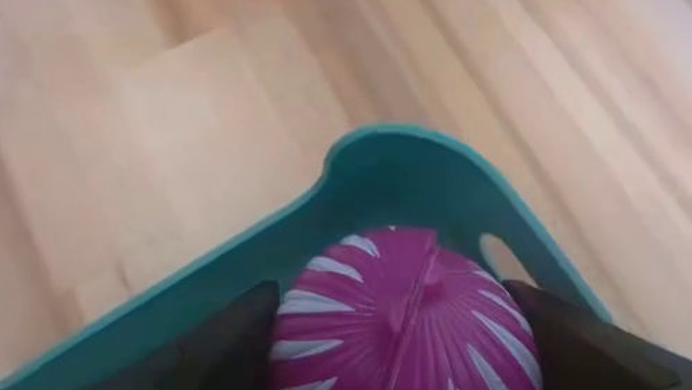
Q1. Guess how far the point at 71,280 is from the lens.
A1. 146 millimetres

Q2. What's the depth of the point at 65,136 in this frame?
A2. 160 millimetres

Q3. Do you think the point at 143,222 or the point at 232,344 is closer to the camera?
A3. the point at 232,344

